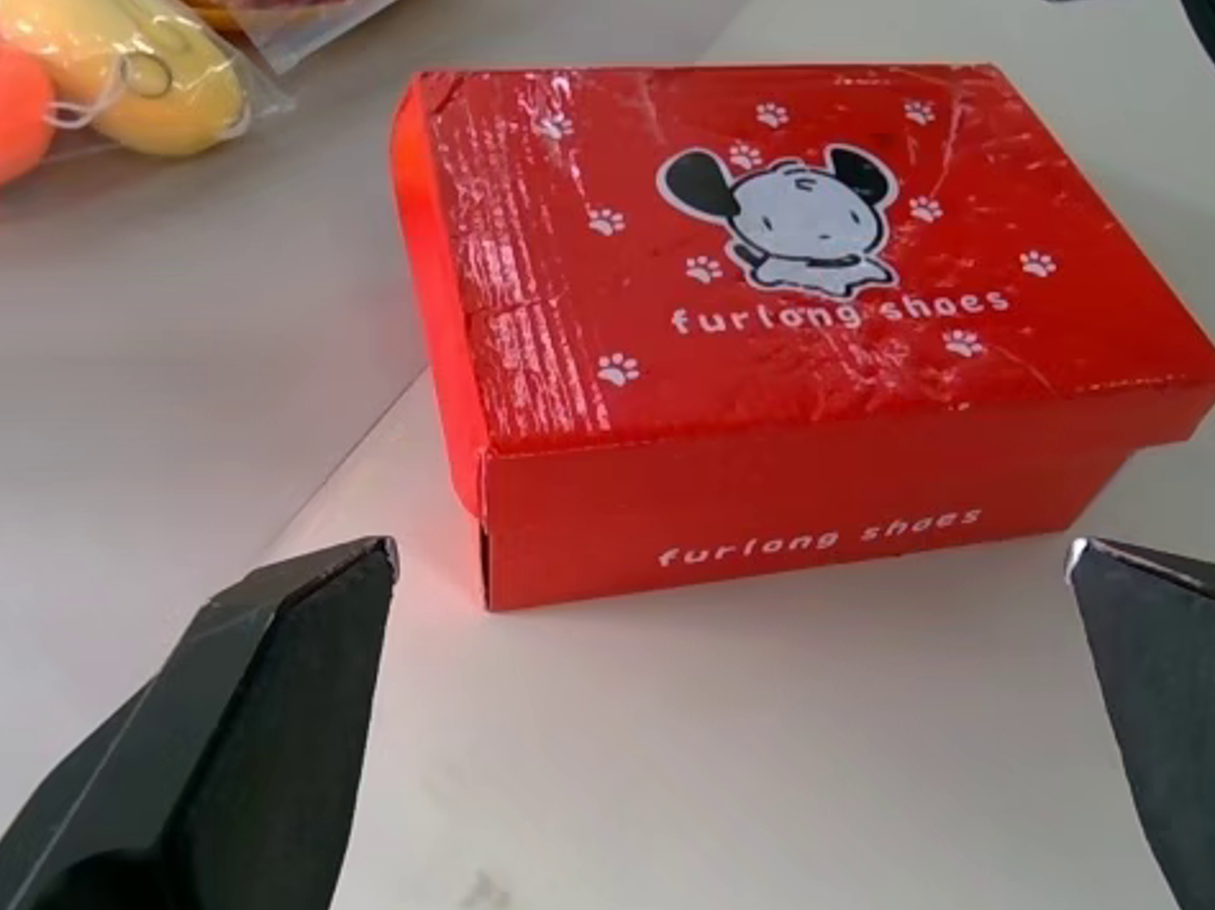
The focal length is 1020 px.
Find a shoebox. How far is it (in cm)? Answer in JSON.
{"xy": [765, 319], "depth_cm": 24.7}
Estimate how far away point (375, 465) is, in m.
0.296
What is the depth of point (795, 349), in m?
0.242
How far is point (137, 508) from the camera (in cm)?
27.8
